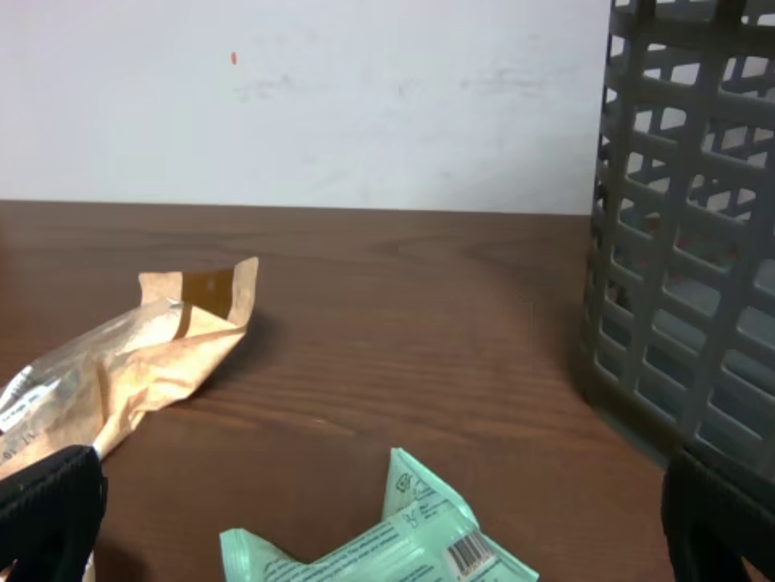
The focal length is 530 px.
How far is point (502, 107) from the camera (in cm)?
54.7
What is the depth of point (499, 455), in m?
0.304
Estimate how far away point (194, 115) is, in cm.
58.8
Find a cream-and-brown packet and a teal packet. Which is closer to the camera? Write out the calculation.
Cream-and-brown packet: pixel (76, 401), depth ≈ 29.5 cm
Teal packet: pixel (423, 547), depth ≈ 21.5 cm
Depths: 21.5 < 29.5
Closer to the camera: teal packet
